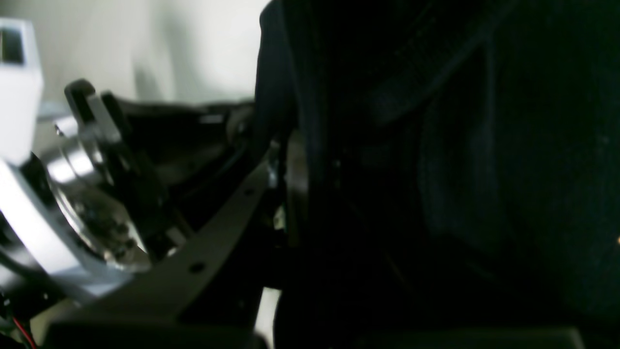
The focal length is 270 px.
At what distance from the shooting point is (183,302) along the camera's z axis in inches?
1.89

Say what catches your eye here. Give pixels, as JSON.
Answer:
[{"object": "T-shirt", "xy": [436, 146]}]

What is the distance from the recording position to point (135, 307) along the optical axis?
47mm

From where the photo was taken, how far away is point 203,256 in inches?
2.39

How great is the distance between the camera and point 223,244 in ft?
0.212

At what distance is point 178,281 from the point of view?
0.054 m

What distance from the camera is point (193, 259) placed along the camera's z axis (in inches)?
2.35
